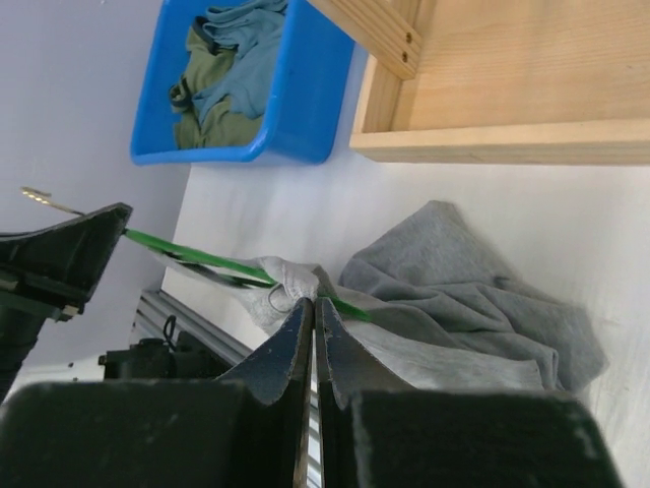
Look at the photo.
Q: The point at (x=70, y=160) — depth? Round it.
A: 27 inches, roughly.
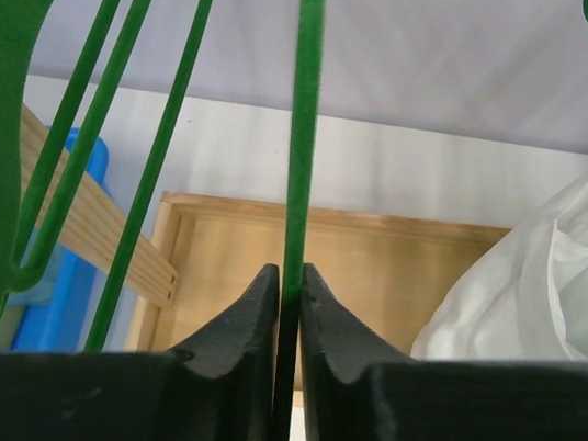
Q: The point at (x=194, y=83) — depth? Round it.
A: 26 inches, roughly.
